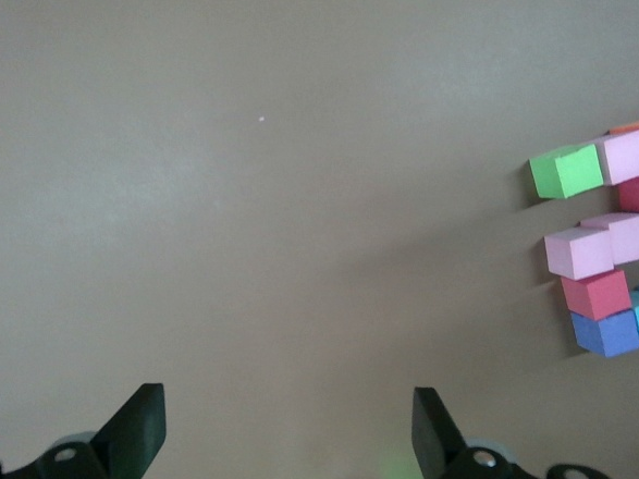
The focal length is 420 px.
Give me the depth of the spot at 306,179. Measure in cm.

60.7 centimeters

What's the range from the camera to the spot at 572,259? Measure in cm.

60.5 centimeters

depth from camera for the spot at 8,181
Measure in cm.

56.7 centimeters

Depth to the spot at 131,83, please. Measure in cm.

56.7 centimeters

please estimate depth for the spot at 409,351
Measure in cm.

65.8 centimeters

In terms of depth, which comes first from the camera: the spot at 150,457 or the spot at 112,471?

the spot at 112,471

